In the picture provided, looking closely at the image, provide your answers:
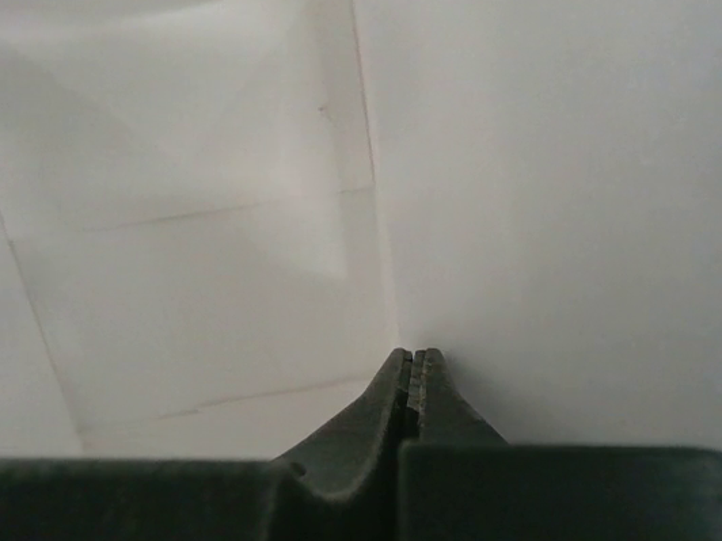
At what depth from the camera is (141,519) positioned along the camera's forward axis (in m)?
0.033

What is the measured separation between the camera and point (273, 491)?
0.034 m

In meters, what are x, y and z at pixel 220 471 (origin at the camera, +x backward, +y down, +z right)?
(-0.034, 0.011, -0.008)

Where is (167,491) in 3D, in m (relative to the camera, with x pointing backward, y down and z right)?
(-0.034, 0.012, -0.011)

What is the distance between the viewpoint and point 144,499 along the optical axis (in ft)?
0.110

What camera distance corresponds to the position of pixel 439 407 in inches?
3.94

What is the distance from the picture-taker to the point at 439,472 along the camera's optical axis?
33 millimetres

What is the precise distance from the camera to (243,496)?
1.30 inches

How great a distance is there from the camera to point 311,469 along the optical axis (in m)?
0.076

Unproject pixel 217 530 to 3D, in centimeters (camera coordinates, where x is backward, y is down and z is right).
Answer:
(-3.2, 1.4, -0.7)

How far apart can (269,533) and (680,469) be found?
24 millimetres

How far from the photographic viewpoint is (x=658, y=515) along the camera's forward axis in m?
0.029

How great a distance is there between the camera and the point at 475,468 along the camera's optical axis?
3.3 cm
